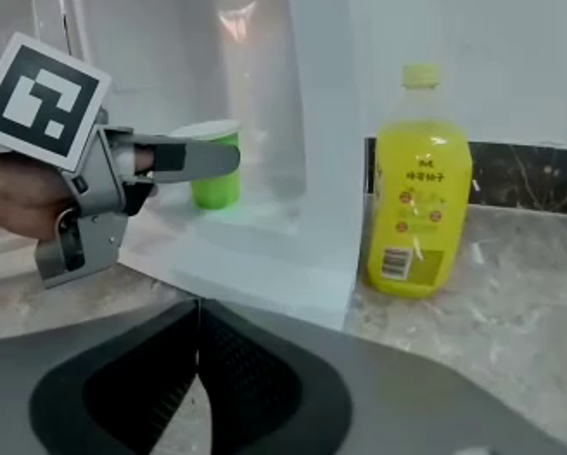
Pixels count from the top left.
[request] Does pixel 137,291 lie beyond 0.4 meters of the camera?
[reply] No
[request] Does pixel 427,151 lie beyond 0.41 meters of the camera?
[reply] No
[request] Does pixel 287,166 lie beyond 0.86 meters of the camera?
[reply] No
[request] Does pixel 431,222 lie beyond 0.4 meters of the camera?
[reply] No
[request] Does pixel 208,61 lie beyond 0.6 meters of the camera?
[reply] No
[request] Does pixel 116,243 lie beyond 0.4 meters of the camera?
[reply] No
